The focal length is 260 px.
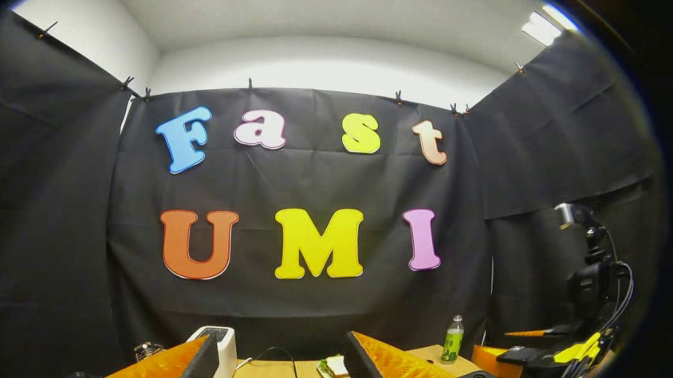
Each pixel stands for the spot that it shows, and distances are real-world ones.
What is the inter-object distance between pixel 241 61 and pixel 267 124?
1069 mm

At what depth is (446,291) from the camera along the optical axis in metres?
0.954

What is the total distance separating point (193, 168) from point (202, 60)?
1404mm

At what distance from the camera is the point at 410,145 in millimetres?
1183

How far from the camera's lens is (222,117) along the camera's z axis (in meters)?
1.048

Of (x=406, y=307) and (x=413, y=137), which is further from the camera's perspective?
(x=413, y=137)

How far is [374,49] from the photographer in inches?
74.53

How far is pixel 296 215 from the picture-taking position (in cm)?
95.8

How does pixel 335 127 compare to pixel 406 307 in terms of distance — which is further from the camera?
pixel 335 127

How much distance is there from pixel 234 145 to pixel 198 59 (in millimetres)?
1370

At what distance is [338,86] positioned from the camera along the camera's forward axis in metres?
1.337

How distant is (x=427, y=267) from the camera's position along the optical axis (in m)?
0.976

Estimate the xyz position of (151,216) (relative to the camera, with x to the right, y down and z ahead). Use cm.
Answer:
(-71.4, 9.6, 79.6)

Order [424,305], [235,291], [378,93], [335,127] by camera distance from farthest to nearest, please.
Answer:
[378,93] → [335,127] → [424,305] → [235,291]

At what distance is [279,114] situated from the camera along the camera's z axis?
112.3 cm

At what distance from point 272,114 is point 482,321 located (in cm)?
149.2

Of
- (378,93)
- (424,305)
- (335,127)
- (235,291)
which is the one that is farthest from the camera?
(378,93)

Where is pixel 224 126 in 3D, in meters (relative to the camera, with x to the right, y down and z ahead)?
(-0.478, -0.337, 1.034)

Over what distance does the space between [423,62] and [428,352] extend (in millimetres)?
2245

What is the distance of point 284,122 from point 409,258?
33.52 inches

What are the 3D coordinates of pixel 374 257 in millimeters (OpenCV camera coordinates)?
(156, 300, 968)

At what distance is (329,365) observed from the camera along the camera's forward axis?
0.622m

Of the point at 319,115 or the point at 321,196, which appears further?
the point at 319,115
